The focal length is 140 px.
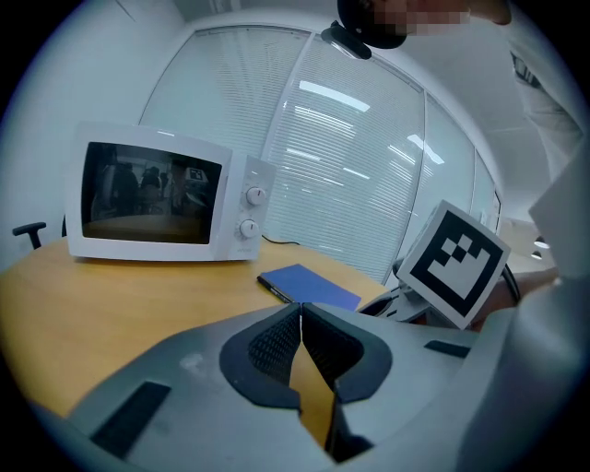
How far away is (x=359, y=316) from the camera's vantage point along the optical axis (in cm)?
7.6

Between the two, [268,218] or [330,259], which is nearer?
[330,259]

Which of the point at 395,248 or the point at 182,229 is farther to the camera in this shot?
the point at 395,248

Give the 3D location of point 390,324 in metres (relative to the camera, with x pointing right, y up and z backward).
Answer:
(0.051, -0.049, -0.060)

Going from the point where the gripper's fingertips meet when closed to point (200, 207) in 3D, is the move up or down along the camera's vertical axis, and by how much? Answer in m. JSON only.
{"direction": "up", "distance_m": 0.106}

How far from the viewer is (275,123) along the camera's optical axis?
65.7 cm

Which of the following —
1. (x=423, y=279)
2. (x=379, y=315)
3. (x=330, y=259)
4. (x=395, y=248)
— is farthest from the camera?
(x=395, y=248)

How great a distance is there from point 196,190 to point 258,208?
0.135m

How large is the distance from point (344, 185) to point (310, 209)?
255 millimetres

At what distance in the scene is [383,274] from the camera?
3.140 ft

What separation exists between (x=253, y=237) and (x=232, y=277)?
0.106m

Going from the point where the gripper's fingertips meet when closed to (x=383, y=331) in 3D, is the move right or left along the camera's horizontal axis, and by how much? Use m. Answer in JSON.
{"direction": "right", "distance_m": 0.036}

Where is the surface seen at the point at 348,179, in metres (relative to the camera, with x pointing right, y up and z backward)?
(0.307, 0.341, -0.779)

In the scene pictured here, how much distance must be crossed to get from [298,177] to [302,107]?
44.4 centimetres

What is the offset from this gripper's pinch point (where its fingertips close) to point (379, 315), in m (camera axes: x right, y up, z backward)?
(0.074, -0.027, -0.006)

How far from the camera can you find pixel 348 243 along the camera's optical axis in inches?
34.23

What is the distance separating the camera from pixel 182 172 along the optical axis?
189 millimetres

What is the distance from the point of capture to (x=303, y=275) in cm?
36.7

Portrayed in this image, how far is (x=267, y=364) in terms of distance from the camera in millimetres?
64

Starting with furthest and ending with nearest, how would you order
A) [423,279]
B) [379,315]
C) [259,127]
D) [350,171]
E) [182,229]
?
[350,171] → [259,127] → [182,229] → [379,315] → [423,279]

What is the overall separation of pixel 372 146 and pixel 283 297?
39.18 inches

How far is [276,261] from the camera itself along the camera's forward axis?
41.6 cm

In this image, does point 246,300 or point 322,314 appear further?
point 246,300

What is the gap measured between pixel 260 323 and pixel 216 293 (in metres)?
0.189

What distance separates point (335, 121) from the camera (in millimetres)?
690

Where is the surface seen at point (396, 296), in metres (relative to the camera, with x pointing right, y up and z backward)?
(0.111, -0.067, -0.128)

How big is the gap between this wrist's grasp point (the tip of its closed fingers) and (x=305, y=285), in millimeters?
220
